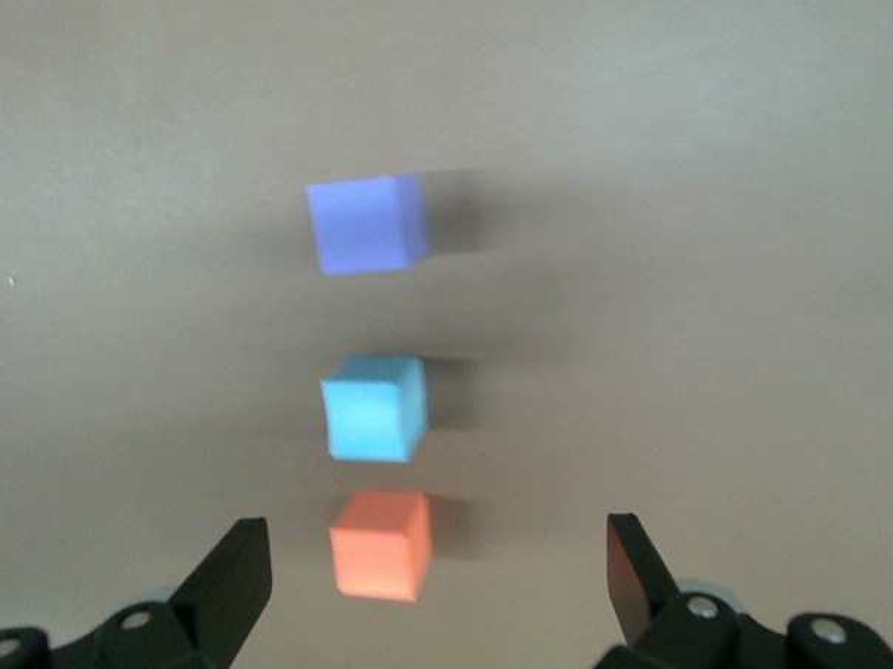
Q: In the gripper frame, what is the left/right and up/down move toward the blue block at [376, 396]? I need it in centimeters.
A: 5.9 centimeters left, 2.6 centimeters down
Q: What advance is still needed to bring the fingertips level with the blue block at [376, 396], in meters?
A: About 0.248 meters
